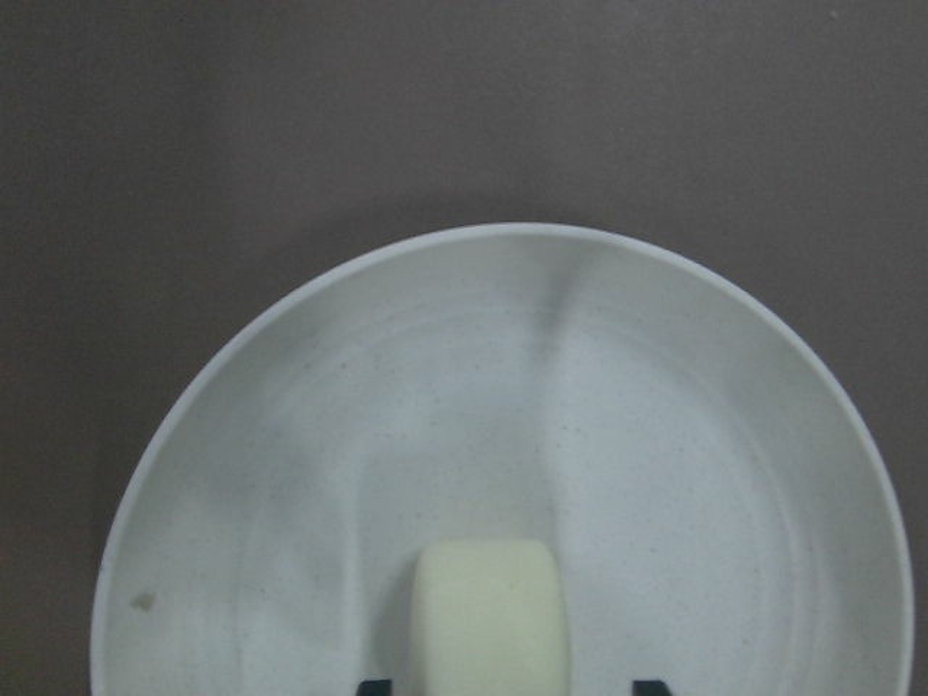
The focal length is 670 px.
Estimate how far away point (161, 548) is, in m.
0.17
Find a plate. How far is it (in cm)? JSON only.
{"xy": [569, 387], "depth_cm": 19.0}
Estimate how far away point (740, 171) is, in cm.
19.7
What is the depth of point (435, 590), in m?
0.16
